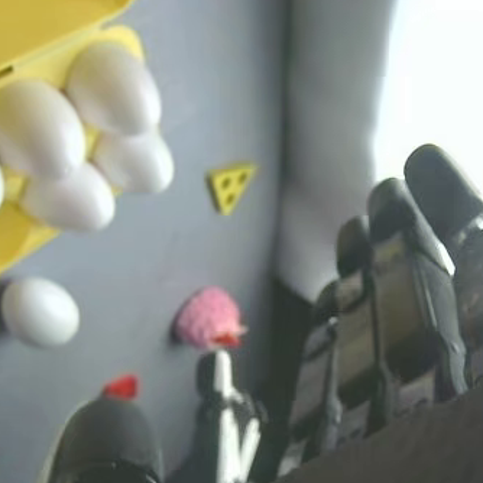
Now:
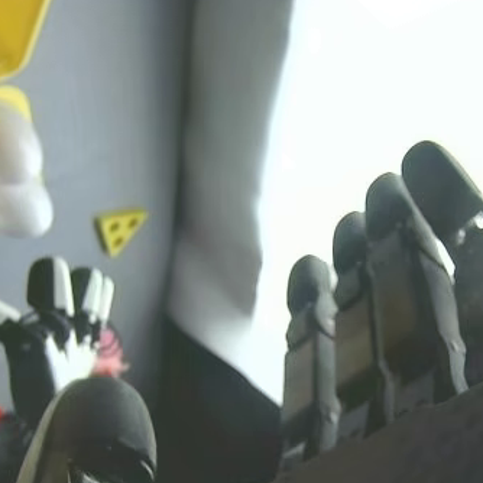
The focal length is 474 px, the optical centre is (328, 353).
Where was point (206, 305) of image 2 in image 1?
[316, 264]
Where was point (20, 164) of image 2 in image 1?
[140, 111]
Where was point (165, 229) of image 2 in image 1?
[273, 184]
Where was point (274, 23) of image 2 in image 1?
out of view
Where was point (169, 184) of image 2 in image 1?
[276, 133]
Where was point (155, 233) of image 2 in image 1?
[263, 189]
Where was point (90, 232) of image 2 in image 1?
[203, 189]
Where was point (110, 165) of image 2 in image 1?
[219, 116]
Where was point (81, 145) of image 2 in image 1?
[191, 95]
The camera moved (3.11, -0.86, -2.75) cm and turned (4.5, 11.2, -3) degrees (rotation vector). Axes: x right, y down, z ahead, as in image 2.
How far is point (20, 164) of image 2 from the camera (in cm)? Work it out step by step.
In image 1: (140, 111)
Lens distortion: small
With the camera's turn undone = (140, 111) rotated by (-4.5, -11.2, 3) degrees = (46, 123)
Disparity in y = 123 − 164 = -41 px
Pixels from centre = 123 − 353 = -230 px
Depth = (focal length × move down − pixels from centre × move ahead) / disparity = (474 × (-0.86) − (-230) × (-2.75)) / (-41) = (-407.64 − 632.5) / (-41) = -1040.14 / (-41) = 25.4 cm
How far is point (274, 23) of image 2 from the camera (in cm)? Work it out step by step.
In image 1: out of view, so can't triangulate
Depth ≈ 32.3 cm
